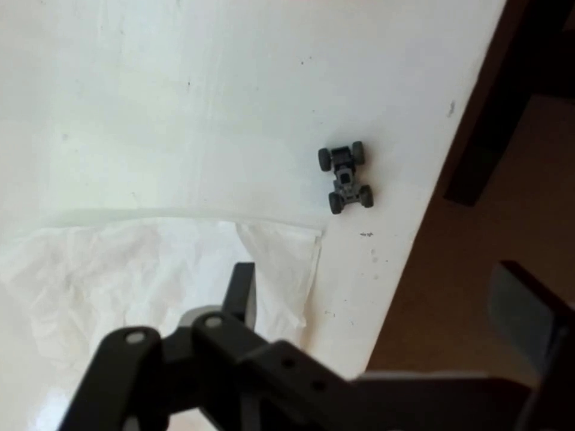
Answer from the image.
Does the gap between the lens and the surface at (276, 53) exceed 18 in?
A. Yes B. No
B
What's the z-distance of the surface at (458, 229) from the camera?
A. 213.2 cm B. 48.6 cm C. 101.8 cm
C
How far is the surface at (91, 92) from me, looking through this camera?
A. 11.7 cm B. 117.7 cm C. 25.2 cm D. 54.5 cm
C
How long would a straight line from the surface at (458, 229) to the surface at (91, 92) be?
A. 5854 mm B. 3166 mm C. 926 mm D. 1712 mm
C
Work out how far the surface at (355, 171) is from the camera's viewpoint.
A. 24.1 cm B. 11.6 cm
A
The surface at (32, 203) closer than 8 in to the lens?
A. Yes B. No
B
